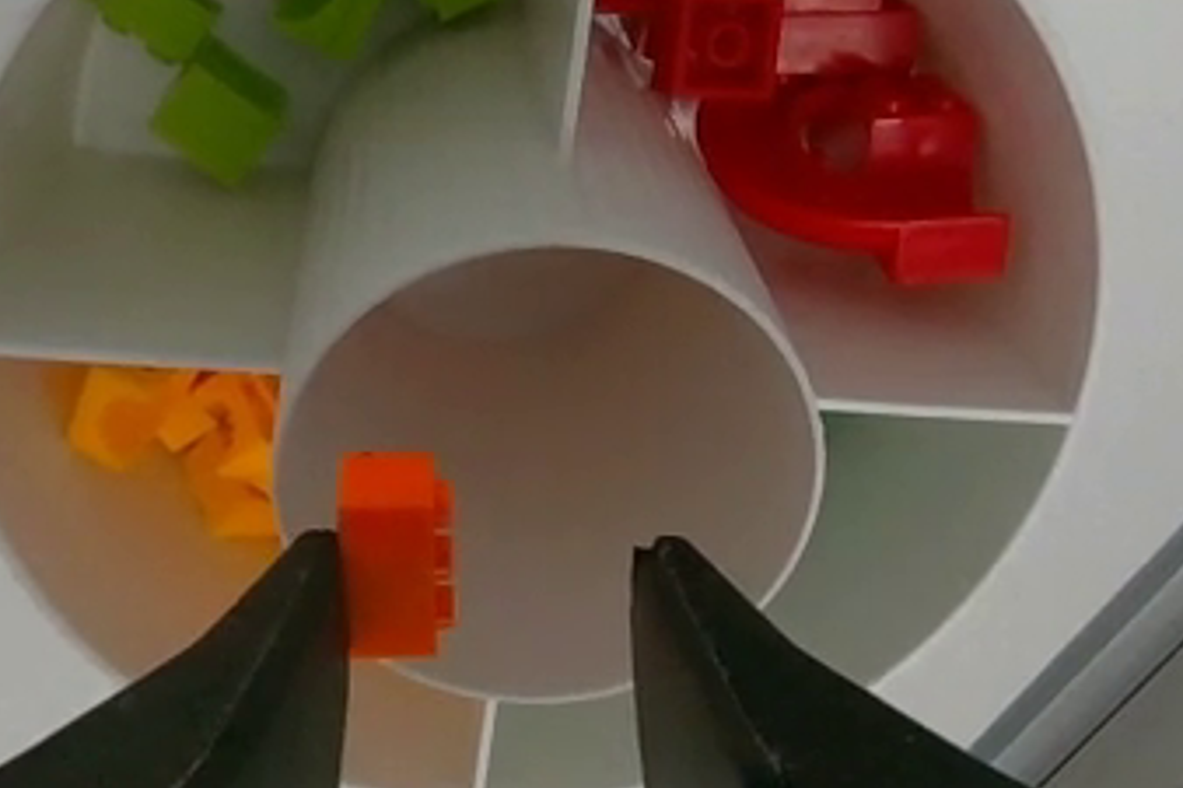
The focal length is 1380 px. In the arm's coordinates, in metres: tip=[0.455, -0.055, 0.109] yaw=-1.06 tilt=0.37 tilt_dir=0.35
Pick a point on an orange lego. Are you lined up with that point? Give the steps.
Orange lego: at (393, 516)
Where the gripper would land: (489, 556)
Gap right in the picture ≈ -0.010 m
Gap up in the picture ≈ 0.009 m
Picture right, in the arm's axes = (cos(yaw), sin(yaw)) = (cos(-1.06), sin(-1.06)) = (0.489, -0.872)
Picture up, in the arm's axes = (-sin(yaw), cos(yaw)) = (0.872, 0.489)
Move = gap right × picture right + gap up × picture up = -0.010 × (0.489, -0.872) + 0.009 × (0.872, 0.489) = (0.003, 0.013) m
Goal = tip + move = (0.455, -0.055) + (0.003, 0.013) = (0.458, -0.042) m
Length of the move = √(0.003² + 0.013²) = 0.013 m
Lined up (within 0.02 m)? 0.013 < 0.02, so yes
